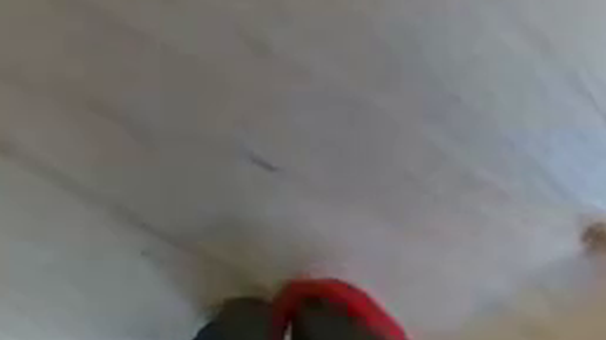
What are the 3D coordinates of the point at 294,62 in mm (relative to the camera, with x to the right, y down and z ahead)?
(-1, -12, 85)

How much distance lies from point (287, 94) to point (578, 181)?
45mm

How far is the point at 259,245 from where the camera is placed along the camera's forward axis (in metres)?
0.102

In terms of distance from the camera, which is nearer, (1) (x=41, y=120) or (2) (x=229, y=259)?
(1) (x=41, y=120)

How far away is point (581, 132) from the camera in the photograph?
103 millimetres

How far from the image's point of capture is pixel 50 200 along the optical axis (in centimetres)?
8.8

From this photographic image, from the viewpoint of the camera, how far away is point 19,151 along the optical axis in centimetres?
8.3

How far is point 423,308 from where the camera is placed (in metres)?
0.118

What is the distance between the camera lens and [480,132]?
0.325 feet

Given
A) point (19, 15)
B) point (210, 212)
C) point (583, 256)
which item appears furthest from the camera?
point (583, 256)

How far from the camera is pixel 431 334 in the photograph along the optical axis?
4.80 inches

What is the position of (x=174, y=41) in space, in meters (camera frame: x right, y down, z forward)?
(-0.013, -0.013, 0.079)

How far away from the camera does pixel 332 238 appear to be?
0.341ft

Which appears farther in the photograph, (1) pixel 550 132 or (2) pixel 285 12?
(1) pixel 550 132

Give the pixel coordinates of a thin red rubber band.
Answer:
[362,308]

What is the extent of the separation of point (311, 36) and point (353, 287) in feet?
0.136

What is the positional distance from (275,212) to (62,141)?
2.9 centimetres

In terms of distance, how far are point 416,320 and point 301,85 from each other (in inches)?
1.92
